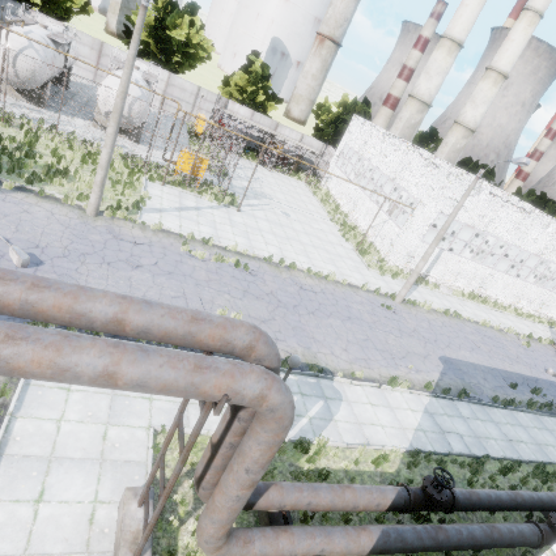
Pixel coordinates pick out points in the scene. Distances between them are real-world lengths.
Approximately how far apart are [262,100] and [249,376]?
43410mm

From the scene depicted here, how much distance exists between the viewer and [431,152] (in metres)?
51.8

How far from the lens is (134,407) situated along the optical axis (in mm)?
11238

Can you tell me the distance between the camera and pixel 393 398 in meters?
16.4

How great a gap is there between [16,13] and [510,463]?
4733 centimetres

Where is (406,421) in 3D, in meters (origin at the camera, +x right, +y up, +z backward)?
(4.90, -5.46, -15.44)

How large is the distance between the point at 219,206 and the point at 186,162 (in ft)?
10.9

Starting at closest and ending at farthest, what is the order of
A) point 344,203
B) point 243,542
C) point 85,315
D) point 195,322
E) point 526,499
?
point 85,315, point 195,322, point 243,542, point 526,499, point 344,203

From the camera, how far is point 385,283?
27691mm

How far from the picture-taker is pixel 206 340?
6.30 metres

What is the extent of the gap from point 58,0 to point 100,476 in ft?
136

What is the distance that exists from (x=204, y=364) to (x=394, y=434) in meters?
11.3

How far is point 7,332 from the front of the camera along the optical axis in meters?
4.68

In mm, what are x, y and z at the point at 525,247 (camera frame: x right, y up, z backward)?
(20228, 2430, -32771)

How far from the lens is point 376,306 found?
23.6 m

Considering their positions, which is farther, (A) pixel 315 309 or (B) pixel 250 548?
(A) pixel 315 309

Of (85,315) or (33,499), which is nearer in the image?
(85,315)

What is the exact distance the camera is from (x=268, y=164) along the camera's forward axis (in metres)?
42.4

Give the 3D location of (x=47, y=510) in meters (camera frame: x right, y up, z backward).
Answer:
(-4.43, -4.53, -8.39)

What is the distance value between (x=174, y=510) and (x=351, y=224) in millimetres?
29901

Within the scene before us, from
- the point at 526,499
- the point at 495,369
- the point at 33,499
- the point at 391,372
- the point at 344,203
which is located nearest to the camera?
the point at 33,499

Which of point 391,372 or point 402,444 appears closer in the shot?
point 402,444

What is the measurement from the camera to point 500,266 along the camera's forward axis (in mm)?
44491
